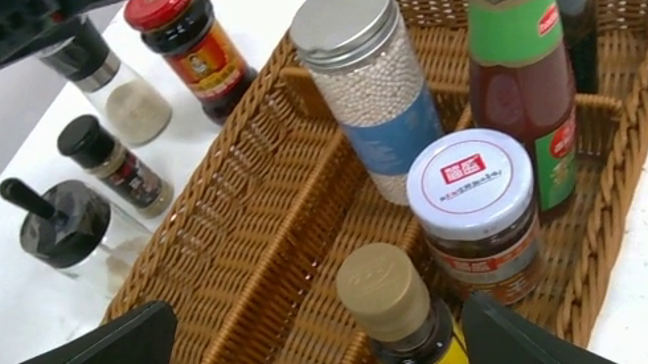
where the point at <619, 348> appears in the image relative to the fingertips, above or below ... below
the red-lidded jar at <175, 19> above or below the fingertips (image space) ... above
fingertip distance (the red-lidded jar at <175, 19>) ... 349 mm
